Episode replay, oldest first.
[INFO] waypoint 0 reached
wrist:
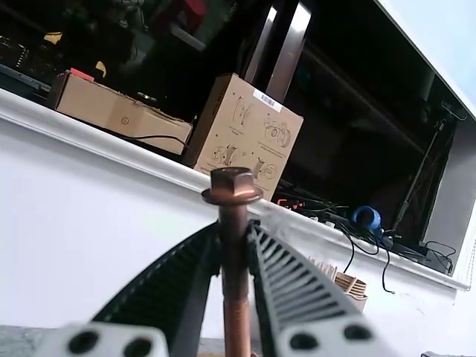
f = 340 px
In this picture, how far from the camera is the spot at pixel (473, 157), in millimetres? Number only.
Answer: 1090
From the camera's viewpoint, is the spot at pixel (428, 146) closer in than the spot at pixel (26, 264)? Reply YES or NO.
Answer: NO
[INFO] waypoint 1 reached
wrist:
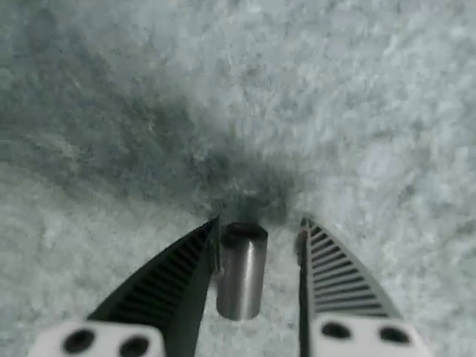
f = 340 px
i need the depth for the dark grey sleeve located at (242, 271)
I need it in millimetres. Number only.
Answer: 115
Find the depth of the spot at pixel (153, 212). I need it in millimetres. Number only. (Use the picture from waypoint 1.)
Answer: 132
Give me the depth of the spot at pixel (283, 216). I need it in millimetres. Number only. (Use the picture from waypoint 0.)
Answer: 612
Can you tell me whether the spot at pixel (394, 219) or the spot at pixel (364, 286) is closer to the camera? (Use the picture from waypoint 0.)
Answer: spot at pixel (364, 286)
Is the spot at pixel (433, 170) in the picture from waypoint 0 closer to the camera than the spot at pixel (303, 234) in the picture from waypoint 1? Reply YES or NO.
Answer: NO
